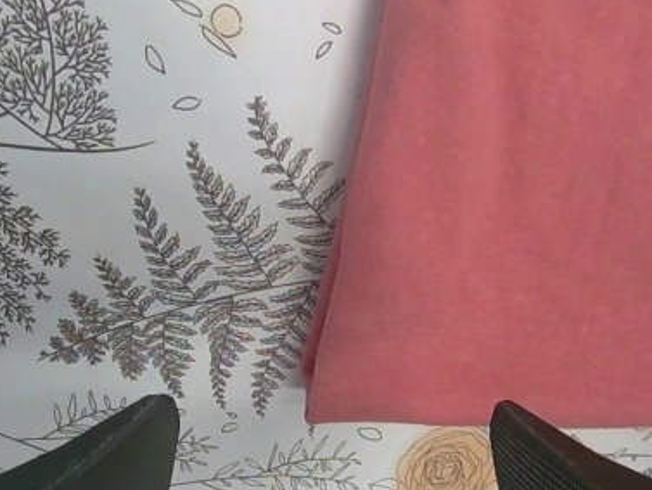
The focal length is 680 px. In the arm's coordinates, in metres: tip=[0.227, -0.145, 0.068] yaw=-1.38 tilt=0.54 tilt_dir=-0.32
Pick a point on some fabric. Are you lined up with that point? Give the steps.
Fabric: at (621, 205)
Spot straight below the gripper: (277, 324)
Gap right in the picture ≈ 0.098 m
Gap up in the picture ≈ 0.033 m
Picture right, in the arm's axes = (cos(yaw), sin(yaw)) = (cos(-1.38), sin(-1.38)) = (0.190, -0.982)
Picture up, in the arm's axes = (-sin(yaw), cos(yaw)) = (0.982, 0.190)
Move = gap right × picture right + gap up × picture up = 0.098 × (0.190, -0.982) + 0.033 × (0.982, 0.190) = (0.051, -0.090) m
Target = tip + move = (0.227, -0.145) + (0.051, -0.090) = (0.278, -0.235) m
Length of the move = √(0.051² + (-0.090)²) = 0.103 m
Lined up (within 0.02 m)? 0.103 ≥ 0.02, so no
